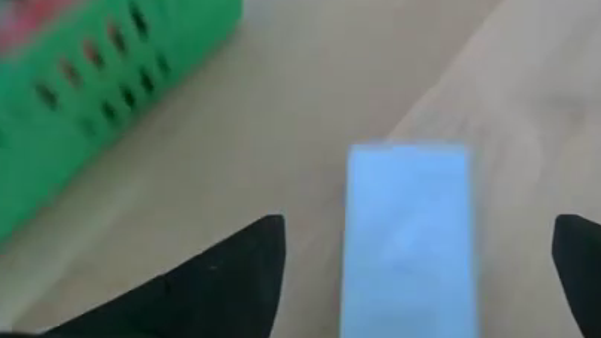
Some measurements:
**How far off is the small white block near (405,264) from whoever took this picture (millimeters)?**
118 mm

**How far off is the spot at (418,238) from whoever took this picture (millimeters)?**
119 mm

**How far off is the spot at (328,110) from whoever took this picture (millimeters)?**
154 mm

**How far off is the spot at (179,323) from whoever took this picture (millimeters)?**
65 mm

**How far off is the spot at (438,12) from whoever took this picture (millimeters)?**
164 mm

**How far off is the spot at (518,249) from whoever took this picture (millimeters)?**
131 mm

